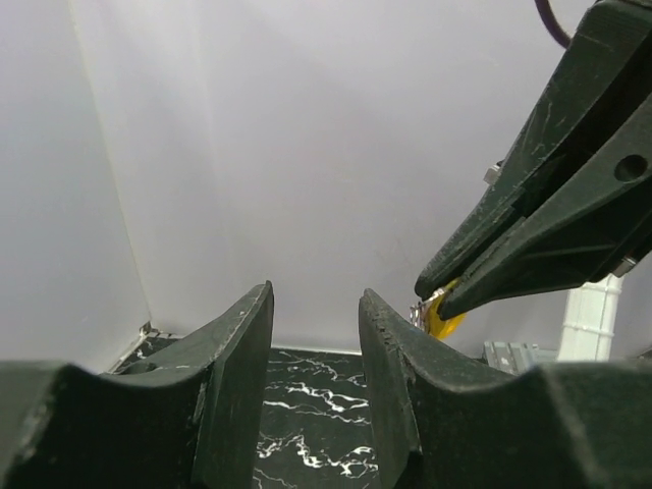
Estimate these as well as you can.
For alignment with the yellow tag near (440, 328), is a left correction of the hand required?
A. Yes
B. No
B. No
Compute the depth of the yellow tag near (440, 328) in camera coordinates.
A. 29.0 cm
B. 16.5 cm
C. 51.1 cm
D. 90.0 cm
B. 16.5 cm
